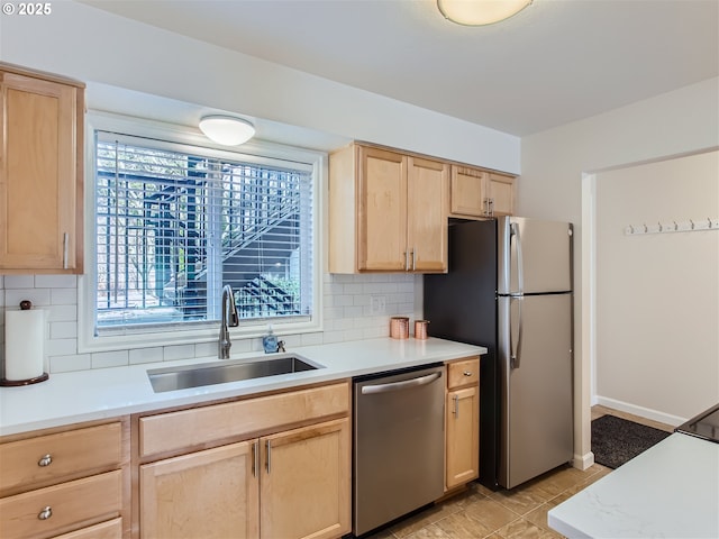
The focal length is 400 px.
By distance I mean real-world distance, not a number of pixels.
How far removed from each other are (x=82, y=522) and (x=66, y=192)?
4.10 ft

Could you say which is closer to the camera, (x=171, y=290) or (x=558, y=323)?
(x=171, y=290)

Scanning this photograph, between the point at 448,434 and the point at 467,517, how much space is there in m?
0.47

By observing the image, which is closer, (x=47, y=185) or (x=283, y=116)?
(x=47, y=185)

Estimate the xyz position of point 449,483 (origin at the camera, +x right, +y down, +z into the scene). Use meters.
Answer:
(0.54, 1.28, 2.39)

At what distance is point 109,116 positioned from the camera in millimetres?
1978

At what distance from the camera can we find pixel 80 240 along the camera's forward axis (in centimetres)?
167

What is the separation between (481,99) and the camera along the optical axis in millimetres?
2533

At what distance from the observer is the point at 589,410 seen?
116 inches

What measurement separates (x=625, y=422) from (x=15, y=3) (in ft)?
16.3

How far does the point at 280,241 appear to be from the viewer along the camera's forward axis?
8.45ft

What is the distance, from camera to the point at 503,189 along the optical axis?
3223 mm

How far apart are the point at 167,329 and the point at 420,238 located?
1.63m

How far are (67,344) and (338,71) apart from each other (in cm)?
193

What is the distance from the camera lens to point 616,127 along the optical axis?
8.74 ft

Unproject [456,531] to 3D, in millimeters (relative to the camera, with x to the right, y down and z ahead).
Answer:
(530, 1431, 2174)

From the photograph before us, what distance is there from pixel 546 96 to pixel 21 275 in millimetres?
2944

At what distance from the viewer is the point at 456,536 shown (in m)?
2.13

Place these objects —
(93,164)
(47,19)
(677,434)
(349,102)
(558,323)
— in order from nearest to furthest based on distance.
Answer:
(677,434), (47,19), (93,164), (349,102), (558,323)

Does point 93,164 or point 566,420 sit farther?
point 566,420

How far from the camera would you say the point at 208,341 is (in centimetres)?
224

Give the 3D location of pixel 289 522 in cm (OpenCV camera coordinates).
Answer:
(-32, 116, 183)

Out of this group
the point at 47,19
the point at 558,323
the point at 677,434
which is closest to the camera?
the point at 677,434
